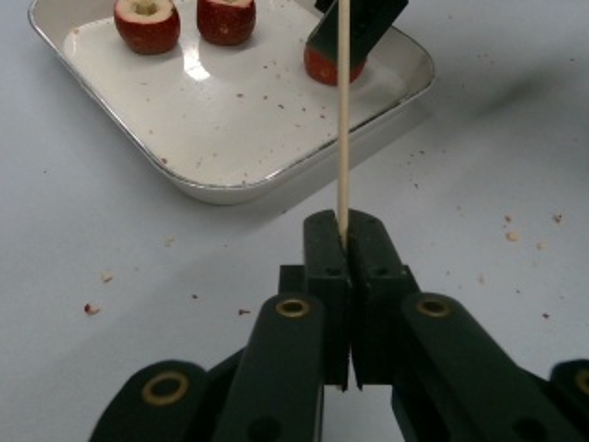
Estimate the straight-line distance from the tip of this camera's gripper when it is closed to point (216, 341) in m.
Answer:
0.047

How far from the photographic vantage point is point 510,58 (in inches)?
9.85

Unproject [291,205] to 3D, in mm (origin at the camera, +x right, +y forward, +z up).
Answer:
(-1, 158, 6)

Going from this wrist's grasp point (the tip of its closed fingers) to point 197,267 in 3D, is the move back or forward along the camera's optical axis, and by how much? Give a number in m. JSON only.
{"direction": "forward", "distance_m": 0.024}

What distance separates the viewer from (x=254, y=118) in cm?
17.9

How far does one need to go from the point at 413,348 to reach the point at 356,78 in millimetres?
167

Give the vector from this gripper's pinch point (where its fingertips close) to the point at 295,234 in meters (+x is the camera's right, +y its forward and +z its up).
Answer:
(-0.010, 0.037, 0.002)

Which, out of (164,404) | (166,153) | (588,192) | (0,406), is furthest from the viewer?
(588,192)

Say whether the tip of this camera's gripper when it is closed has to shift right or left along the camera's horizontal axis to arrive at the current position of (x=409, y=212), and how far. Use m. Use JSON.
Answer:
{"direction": "right", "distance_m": 0.037}

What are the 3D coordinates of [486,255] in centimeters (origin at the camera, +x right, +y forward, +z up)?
(7.6, 15.8, -1.4)

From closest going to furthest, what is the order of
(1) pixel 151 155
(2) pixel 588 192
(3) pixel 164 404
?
(3) pixel 164 404
(1) pixel 151 155
(2) pixel 588 192

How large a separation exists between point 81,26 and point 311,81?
0.118m

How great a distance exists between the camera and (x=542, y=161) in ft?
0.645

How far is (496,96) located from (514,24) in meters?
0.096

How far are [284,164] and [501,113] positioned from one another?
0.131 metres

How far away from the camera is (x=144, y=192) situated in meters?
0.152

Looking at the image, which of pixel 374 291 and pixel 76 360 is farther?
pixel 76 360

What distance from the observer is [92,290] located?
0.128 meters

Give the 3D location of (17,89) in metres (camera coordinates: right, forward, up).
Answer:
(-0.120, 0.173, 0.057)

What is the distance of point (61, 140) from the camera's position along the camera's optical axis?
160 millimetres

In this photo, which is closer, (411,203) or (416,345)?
(416,345)

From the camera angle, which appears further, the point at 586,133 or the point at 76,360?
the point at 586,133

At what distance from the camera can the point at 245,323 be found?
129mm

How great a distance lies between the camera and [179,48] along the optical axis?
0.199 m

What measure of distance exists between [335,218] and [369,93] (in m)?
0.124

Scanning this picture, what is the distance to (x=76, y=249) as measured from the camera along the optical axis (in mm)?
135

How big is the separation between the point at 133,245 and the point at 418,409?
108mm
